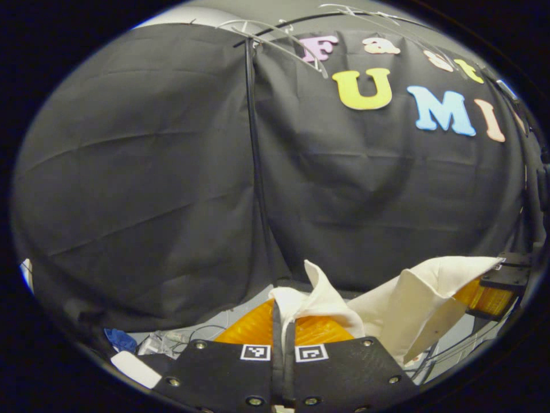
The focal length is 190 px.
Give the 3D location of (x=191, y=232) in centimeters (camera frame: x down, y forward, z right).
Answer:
(11.6, 67.0, -33.5)

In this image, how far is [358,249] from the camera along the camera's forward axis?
72.1 centimetres

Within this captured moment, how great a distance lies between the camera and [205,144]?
76.8 centimetres

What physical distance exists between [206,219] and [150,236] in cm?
26.4

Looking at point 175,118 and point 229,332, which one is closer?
point 229,332

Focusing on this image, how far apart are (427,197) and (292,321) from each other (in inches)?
31.13

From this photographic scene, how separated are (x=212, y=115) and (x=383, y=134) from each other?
32.44 inches

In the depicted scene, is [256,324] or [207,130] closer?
[256,324]

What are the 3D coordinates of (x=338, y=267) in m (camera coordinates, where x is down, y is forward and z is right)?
(0.318, 0.762, 0.289)

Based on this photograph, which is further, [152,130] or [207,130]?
[207,130]

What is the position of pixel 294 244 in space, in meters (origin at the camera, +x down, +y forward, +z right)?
(0.209, 0.861, 0.092)

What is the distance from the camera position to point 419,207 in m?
0.59

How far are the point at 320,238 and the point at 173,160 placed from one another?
753 millimetres

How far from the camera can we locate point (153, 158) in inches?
23.32

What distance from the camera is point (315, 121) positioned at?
81.2 cm

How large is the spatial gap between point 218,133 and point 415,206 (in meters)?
0.97

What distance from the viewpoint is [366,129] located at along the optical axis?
70.1 cm

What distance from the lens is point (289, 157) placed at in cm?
88.0

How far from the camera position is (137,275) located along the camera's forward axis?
513mm

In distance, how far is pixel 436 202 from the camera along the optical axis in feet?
1.77

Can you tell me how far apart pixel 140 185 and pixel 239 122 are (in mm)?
637
